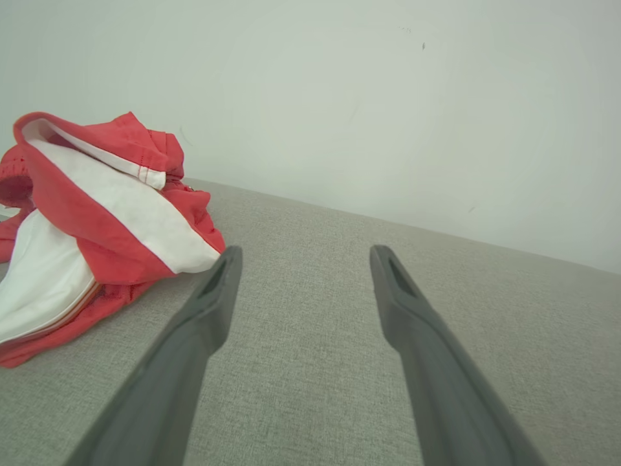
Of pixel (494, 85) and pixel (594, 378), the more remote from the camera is pixel (494, 85).
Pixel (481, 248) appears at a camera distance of 45.6 centimeters.
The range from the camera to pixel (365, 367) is 23.8 centimeters.
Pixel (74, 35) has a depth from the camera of 57.2 centimeters.
